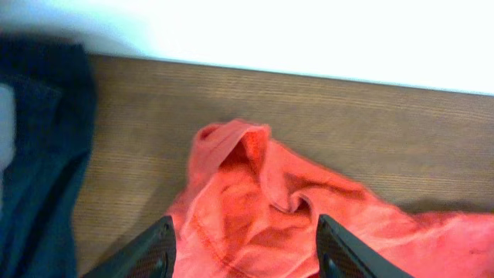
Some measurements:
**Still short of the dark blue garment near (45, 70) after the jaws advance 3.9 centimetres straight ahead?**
Yes

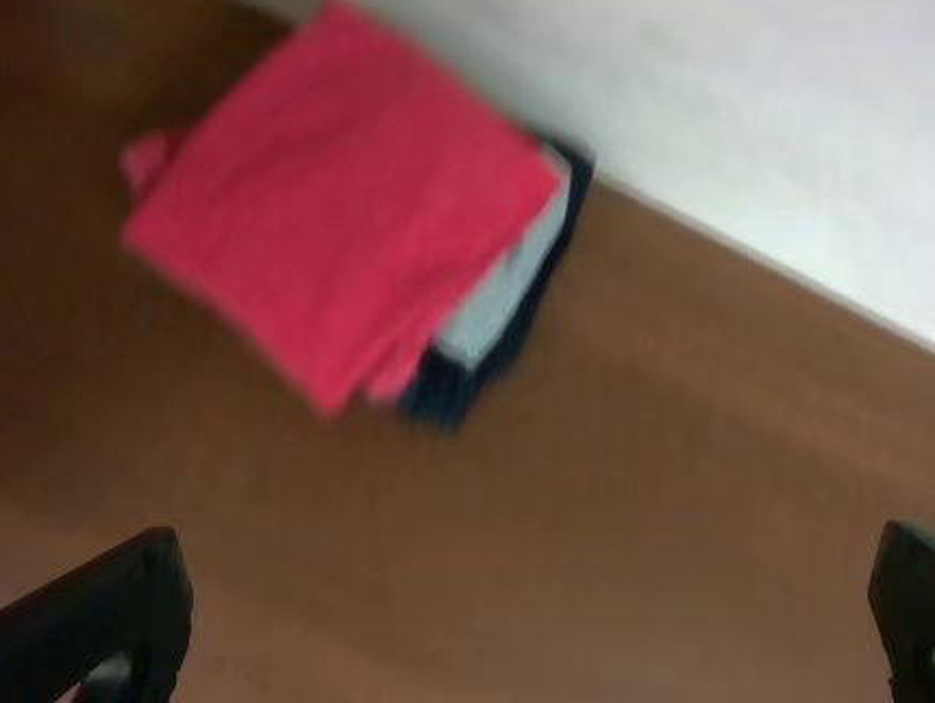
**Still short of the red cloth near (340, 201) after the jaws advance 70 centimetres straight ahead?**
No

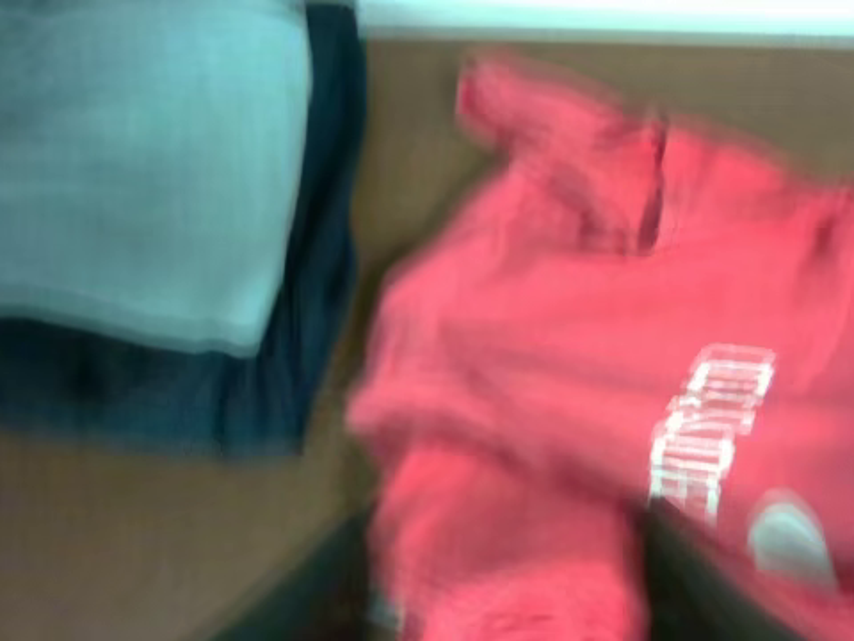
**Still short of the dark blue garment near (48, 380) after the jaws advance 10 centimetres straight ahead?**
Yes

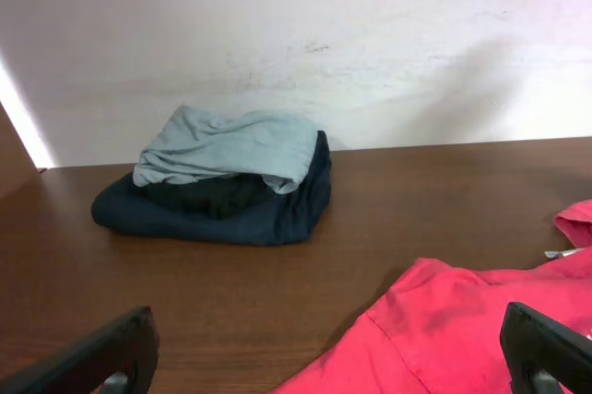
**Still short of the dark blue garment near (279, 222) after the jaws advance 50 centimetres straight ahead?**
No

